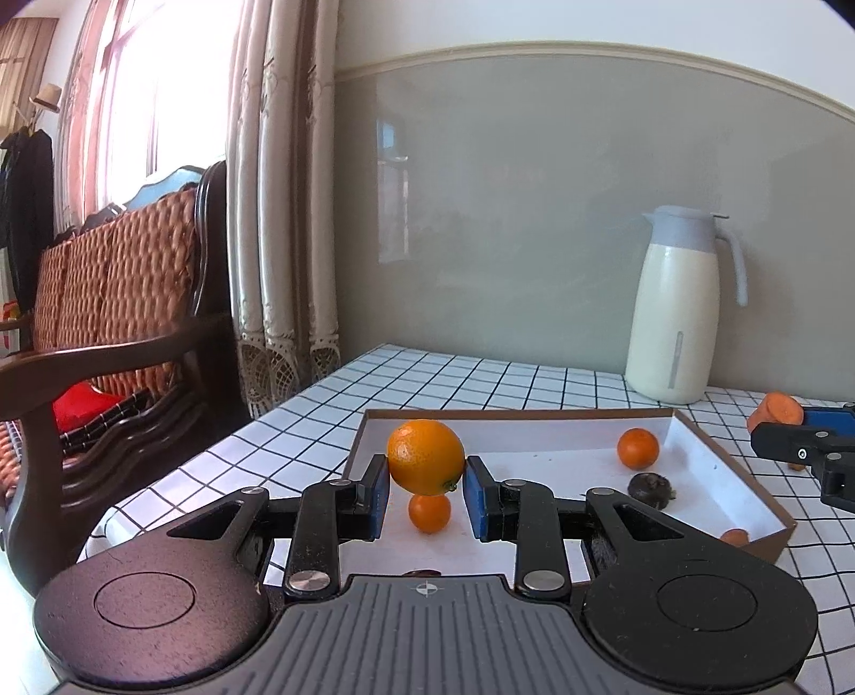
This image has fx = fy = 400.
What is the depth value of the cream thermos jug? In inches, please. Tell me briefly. It's about 17.9 inches away.
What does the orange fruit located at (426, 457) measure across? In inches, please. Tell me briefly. Close to 1.1 inches.
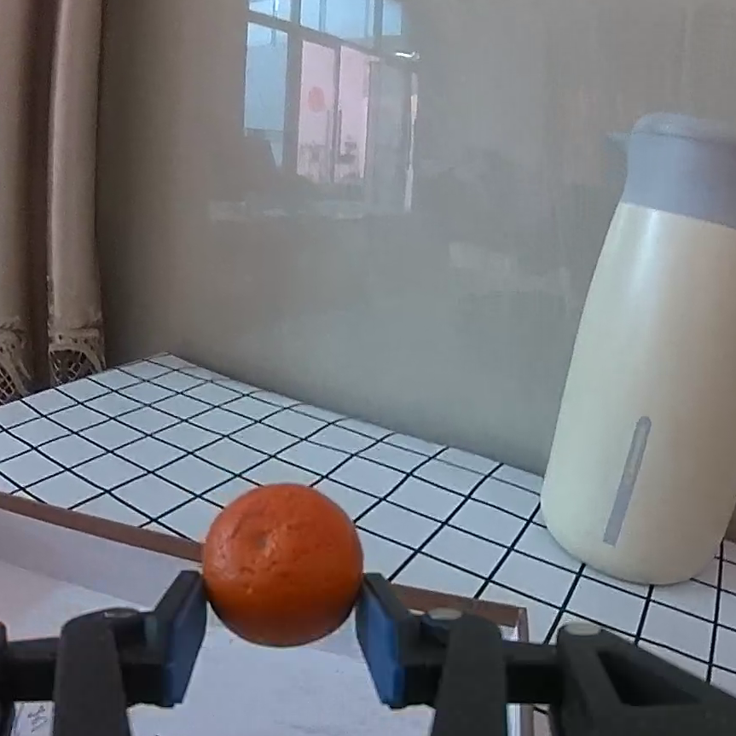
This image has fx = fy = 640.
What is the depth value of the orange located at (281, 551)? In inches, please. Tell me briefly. It's about 5.3 inches away.
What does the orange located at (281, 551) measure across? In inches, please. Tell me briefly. Close to 1.4 inches.
